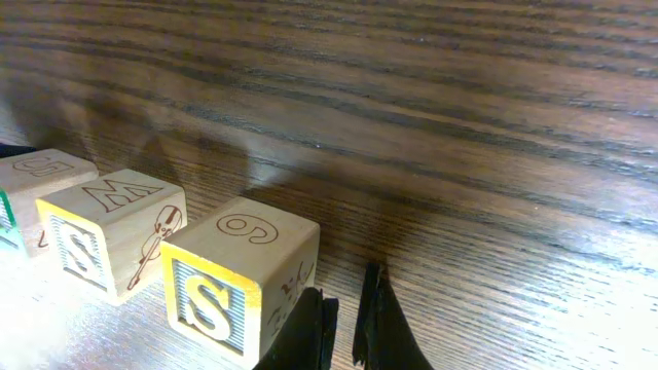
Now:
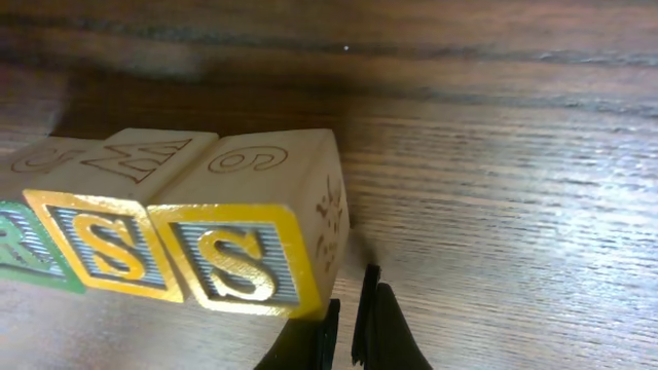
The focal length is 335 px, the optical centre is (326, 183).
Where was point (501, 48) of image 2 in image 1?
[432, 168]
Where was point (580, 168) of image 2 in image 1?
[500, 279]
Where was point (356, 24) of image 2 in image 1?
[326, 130]
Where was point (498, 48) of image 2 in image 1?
[429, 168]
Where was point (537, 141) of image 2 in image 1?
[463, 248]
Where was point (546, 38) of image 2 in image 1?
[466, 167]
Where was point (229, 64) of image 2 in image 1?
[236, 140]
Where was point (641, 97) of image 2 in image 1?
[543, 229]
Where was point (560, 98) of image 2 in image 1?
[480, 216]
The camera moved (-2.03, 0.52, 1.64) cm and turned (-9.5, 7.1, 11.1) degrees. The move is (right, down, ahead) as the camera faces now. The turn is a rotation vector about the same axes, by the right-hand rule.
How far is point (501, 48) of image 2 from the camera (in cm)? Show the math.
Same point in image 1: (432, 168)
Lens distortion: small
Without the rotation = (432, 168) rotated by (9.5, -7.1, -11.1) degrees = (380, 97)
Parallax in x = 380 − 501 = -121 px
Pixels from centre = 380 − 326 = 54 px
Depth = (focal length × move right − pixels from centre × move ahead) ÷ parallax = (335 × (-2.03) − 54 × 1.64) ÷ (-121) = (-680.05 − 88.56) ÷ (-121) = -768.61 ÷ (-121) = 6.4 cm
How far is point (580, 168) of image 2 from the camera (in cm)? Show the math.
Same point in image 1: (500, 279)
Lens distortion: small
Without the rotation = (500, 279) rotated by (9.5, -7.1, -11.1) degrees = (456, 190)
Parallax in x = 456 − 580 = -124 px
Pixels from centre = 456 − 326 = 130 px
Depth = (focal length × move right − pixels from centre × move ahead) ÷ parallax = (335 × (-2.03) − 130 × 1.64) ÷ (-124) = (-680.05 − 213.2) ÷ (-124) = -893.25 ÷ (-124) = 7.2 cm
